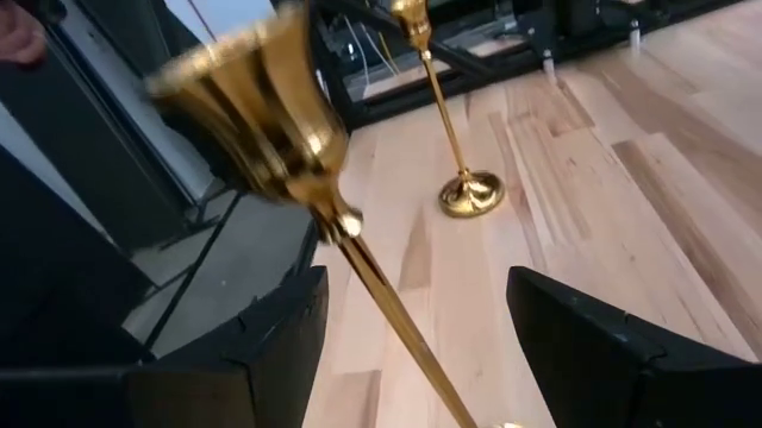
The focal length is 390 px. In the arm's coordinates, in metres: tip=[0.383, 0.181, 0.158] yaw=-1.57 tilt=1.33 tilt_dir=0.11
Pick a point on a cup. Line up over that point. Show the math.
Cup: at (254, 82)
Going straight down, the gripper lands at: (425, 278)
Offset right in the picture ≈ -0.008 m
Offset up in the picture ≈ -0.009 m (measured in the arm's xy plane; from this camera angle, the point appears above the landing spot)
Picture right, in the arm's axes = (cos(yaw), sin(yaw)) = (cos(-1.57), sin(-1.57)) = (0.001, -1.000)
Picture up, in the arm's axes = (-sin(yaw), cos(yaw)) = (1.000, 0.001)
Move = offset right × picture right + offset up × picture up = -0.008 × (0.001, -1.000) + (-0.009) × (1.000, 0.001) = (-0.009, 0.008) m
Goal = tip + move = (0.383, 0.181) + (-0.009, 0.008) = (0.374, 0.189) m
Length of the move = √((-0.009)² + 0.008²) = 0.012 m
Lined up to begin with (within 0.02 m)? 0.012 < 0.02, so yes
